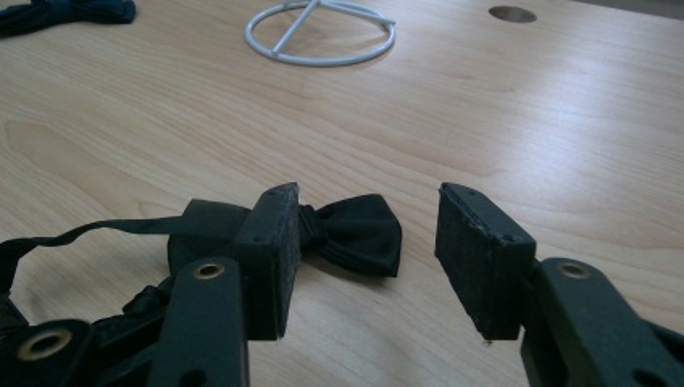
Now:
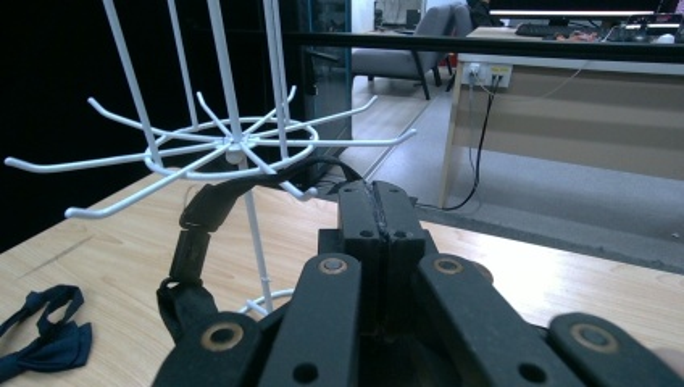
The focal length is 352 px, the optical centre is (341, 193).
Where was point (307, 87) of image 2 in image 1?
out of view
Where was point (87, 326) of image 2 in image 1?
[131, 2]
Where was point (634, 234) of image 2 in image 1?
out of view
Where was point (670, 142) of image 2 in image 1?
out of view
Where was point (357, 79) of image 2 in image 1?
out of view
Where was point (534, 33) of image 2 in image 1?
out of view
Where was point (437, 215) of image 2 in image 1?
hidden
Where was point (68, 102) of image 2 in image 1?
out of view
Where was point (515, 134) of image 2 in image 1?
out of view
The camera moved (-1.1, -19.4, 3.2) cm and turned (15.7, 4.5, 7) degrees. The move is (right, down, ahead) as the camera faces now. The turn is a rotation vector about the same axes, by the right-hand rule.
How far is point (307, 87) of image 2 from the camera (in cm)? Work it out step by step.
Same point in image 1: out of view, so can't triangulate
Depth by eye ≈ 150.3 cm
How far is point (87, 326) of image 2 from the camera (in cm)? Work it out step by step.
Same point in image 1: (131, 2)
Lens distortion: small
With the camera's turn undone = (131, 2) rotated by (-15.7, -4.5, -7) degrees = (98, 133)
Disparity in y = 133 - 326 = -193 px
Pixels from centre = 133 - 193 = -60 px
Depth = (focal length * move down - pixels from centre * move ahead) / disparity = (352 * (-19.4) - (-60) * 3.2) / (-193) = (-6828.8 - (-192)) / (-193) = -6636.8 / (-193) = 34.4 cm
